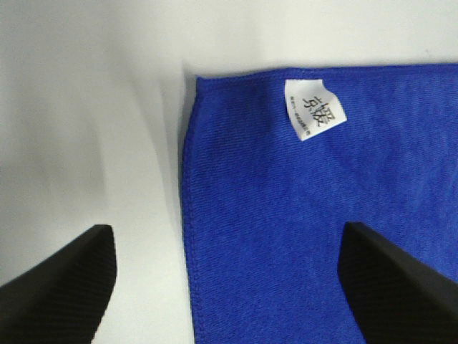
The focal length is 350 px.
- From the fingertips, how far forward (along the gripper axis) is the royal-blue towel near (269, 197)?
- 68 millimetres ahead.
- The royal-blue towel near (269, 197) is on the left or the right of the end effector?
- I'm going with right.
